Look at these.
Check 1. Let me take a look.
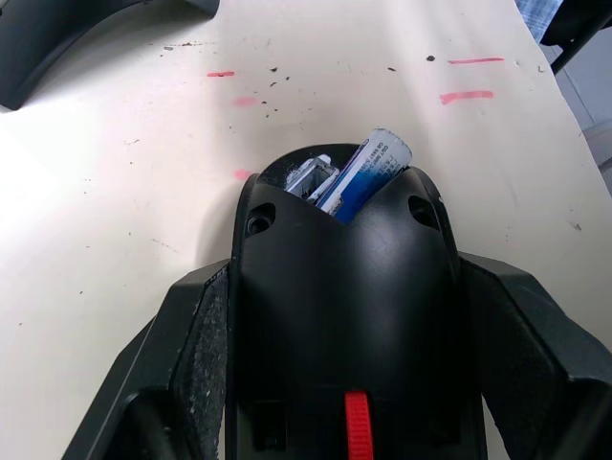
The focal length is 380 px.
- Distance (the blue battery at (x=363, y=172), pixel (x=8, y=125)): 14.3 cm
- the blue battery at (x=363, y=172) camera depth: 9.6 cm
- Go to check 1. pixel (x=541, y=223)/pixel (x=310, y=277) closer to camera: Pixel (x=310, y=277)
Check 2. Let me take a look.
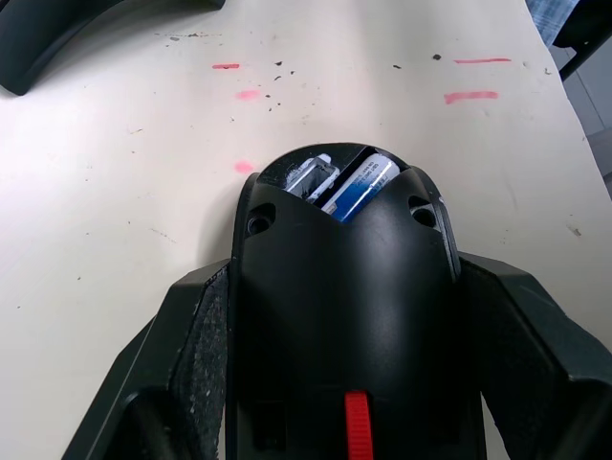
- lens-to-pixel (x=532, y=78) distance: 15.0 cm
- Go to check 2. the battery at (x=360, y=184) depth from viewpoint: 9.8 cm
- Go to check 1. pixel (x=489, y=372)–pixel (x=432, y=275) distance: 2.3 cm
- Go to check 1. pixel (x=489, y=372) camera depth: 7.5 cm
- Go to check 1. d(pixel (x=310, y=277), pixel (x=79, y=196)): 9.3 cm
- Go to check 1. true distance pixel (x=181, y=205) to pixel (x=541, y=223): 11.9 cm
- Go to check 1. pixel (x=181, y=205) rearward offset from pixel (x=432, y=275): 4.0 cm
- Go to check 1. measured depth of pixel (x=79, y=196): 12.8 cm
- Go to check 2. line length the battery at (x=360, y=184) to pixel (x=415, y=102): 6.7 cm
